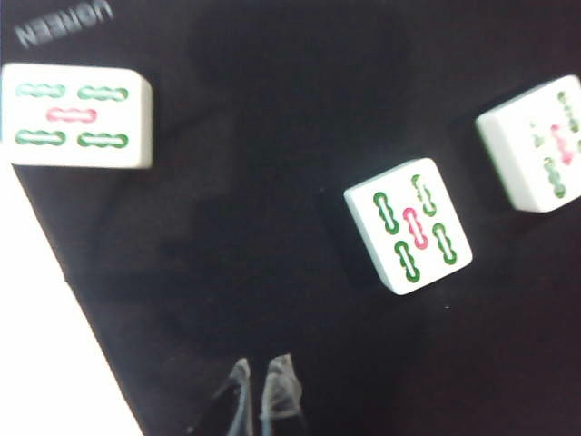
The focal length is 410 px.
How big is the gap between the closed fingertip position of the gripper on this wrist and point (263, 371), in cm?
8.4

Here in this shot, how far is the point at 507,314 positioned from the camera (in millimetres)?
183

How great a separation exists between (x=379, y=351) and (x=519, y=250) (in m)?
0.076

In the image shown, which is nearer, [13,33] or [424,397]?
[13,33]

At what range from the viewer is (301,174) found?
17.1 centimetres

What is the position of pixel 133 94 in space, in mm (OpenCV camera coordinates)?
(-57, -43, 143)

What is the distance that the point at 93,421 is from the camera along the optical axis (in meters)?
0.171

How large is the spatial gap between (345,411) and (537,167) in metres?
0.127

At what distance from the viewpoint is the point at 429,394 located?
182 millimetres

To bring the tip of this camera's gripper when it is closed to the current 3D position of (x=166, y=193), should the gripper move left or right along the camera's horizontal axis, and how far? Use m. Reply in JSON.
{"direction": "left", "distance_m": 0.044}

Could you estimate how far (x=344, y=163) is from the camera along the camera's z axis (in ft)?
0.566

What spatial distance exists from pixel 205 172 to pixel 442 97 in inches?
4.10

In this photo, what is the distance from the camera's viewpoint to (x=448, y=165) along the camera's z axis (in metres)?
0.177

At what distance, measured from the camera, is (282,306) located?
0.570 feet

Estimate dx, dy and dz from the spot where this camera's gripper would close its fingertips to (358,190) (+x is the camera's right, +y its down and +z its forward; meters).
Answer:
(0.032, -0.049, 0.059)

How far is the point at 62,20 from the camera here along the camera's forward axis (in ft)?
0.524

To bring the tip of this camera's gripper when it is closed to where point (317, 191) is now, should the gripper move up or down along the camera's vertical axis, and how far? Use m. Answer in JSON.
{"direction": "up", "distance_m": 0.050}

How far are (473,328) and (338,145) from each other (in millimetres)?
100

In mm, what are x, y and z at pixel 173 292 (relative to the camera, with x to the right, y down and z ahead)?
(-51, 30, 169)

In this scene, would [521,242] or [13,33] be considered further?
[521,242]

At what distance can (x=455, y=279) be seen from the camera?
0.590ft

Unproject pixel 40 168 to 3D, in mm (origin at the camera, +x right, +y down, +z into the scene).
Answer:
(-100, -20, 161)

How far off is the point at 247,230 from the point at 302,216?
2.4 cm

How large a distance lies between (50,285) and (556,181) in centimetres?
20.4
